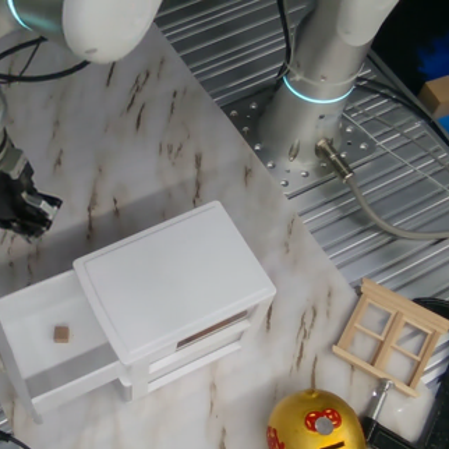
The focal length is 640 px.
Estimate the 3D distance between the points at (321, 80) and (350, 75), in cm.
4.9
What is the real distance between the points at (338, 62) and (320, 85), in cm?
5.6
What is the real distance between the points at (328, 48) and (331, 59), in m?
0.022
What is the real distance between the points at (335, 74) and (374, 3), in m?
0.145
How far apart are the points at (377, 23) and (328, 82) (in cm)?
12.2
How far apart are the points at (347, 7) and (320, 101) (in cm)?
20.7
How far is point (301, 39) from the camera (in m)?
1.007
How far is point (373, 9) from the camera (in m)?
0.901
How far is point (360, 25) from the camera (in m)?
0.926
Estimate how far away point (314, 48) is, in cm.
99.2
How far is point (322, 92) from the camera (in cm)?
105.8
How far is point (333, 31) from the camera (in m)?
0.948
